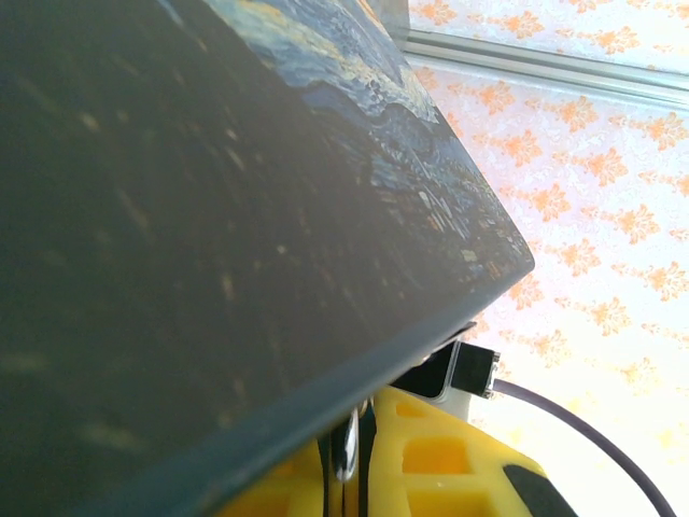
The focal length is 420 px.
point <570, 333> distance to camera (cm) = 62.2
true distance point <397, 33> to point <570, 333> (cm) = 50.0
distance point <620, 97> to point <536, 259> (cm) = 27.0
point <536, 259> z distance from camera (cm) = 64.1
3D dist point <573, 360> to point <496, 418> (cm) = 14.1
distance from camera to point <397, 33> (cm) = 59.4
